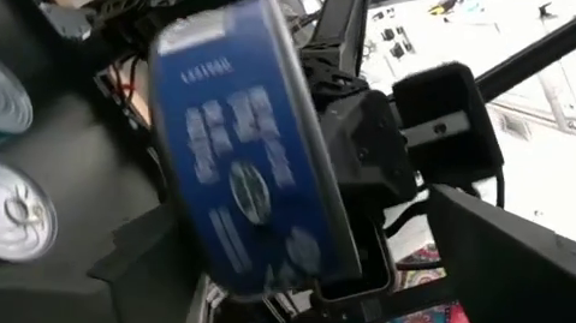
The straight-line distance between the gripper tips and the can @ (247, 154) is 0.039m.
